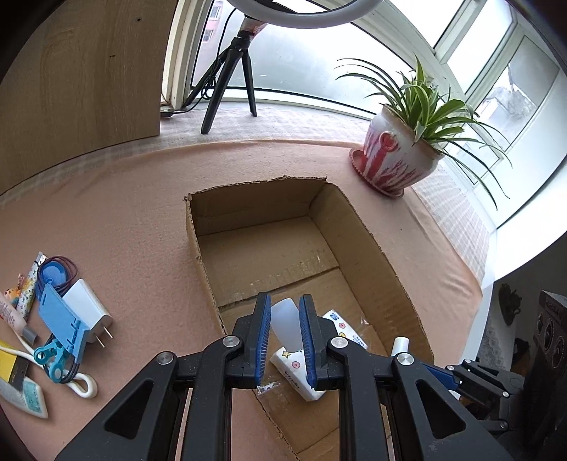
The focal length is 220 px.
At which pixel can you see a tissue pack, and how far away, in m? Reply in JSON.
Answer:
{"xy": [298, 369], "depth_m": 0.151}

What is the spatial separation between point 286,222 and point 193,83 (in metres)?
0.38

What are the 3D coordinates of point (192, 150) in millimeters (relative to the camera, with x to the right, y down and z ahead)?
(-137, -135, 284)

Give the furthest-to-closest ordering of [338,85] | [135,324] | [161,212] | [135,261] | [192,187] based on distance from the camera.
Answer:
[338,85]
[192,187]
[161,212]
[135,261]
[135,324]

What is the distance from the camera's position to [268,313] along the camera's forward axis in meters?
0.11

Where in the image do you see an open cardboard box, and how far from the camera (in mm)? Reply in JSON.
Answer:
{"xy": [365, 227], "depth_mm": 225}

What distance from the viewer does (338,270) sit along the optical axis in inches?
10.15

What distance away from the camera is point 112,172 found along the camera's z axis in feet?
0.71

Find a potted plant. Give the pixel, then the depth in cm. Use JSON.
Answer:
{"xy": [400, 156], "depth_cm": 31.7}

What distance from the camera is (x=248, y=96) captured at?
0.36 meters

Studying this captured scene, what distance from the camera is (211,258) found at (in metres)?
0.21

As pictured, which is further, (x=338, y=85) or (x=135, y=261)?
(x=338, y=85)

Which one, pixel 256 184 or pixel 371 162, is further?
pixel 371 162

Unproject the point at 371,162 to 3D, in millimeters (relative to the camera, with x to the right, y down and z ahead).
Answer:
(167, -152, 376)

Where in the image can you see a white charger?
(90, 309)

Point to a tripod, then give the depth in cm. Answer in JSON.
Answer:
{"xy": [221, 84], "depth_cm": 28.0}

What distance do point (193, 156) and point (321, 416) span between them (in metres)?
0.36

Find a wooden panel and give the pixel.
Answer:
(78, 82)

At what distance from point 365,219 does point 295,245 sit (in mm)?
153

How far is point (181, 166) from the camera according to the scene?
26.4 centimetres

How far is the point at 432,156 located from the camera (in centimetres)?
30.3

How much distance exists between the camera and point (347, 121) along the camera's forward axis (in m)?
0.60

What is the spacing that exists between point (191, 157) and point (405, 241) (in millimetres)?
380
